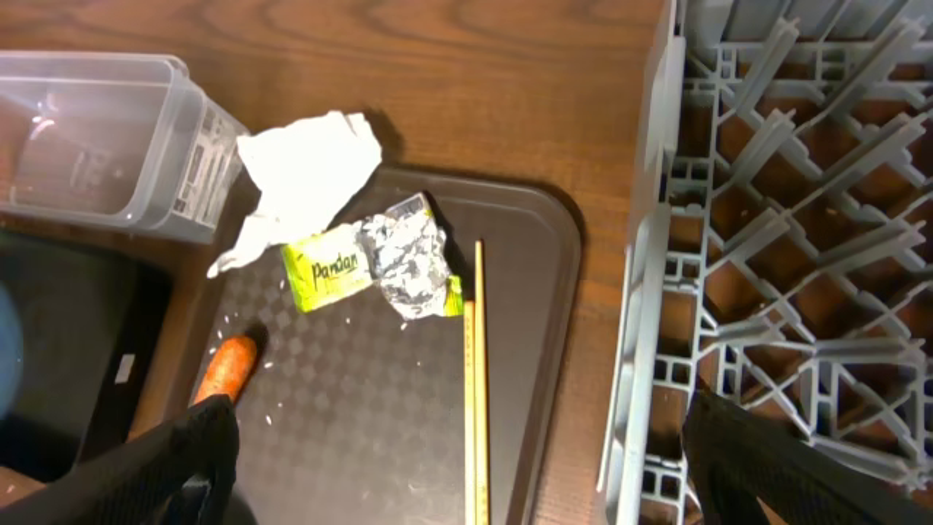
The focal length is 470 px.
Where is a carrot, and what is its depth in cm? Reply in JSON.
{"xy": [235, 359], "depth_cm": 36.3}
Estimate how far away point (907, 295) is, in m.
0.269
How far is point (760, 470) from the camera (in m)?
0.069
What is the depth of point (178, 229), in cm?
38.0
